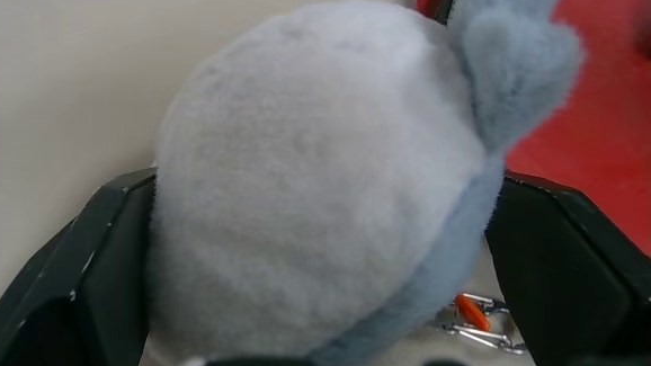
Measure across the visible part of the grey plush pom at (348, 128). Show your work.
Actual span ≈ 6.0 cm
Edge pixels: (310, 6), (410, 328)
Span in the image = sqrt((410 - 310)^2 + (328 - 6)^2) = 337 px
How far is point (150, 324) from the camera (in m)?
0.08
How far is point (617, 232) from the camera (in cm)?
6.7
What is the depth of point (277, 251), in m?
0.07
